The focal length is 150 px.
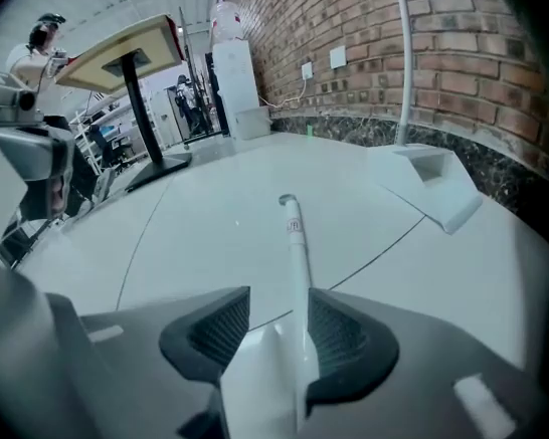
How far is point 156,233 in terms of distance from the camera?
0.908 ft

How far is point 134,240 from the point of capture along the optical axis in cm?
26.9

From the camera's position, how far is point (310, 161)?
46.1cm

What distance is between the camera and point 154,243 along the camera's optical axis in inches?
9.88

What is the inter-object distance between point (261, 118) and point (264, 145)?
1.419 feet

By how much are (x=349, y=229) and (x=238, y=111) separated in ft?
4.43

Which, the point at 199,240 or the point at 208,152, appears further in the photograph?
the point at 208,152

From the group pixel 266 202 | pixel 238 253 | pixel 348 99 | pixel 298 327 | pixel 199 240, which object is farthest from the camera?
pixel 348 99

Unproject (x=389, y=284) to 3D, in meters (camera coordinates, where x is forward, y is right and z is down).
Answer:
(0.133, 0.123, 0.071)

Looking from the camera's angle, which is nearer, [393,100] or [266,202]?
[266,202]

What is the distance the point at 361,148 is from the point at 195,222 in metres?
0.63

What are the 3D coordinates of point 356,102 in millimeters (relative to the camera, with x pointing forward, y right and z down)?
(485, 338, -479)

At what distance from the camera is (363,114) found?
0.48m

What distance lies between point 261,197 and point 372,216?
0.703ft

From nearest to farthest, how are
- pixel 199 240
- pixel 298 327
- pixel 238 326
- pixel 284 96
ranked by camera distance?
pixel 238 326 → pixel 298 327 → pixel 199 240 → pixel 284 96

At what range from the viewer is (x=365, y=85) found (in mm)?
408

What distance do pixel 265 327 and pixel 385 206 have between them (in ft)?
0.86

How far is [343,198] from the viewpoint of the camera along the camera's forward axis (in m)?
0.27

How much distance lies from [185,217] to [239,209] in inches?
5.05

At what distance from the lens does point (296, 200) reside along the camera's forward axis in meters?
0.27

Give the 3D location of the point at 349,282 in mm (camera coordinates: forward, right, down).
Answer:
(147, 80, 69)

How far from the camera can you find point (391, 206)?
0.23 meters

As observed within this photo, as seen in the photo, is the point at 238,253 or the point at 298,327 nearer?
the point at 298,327
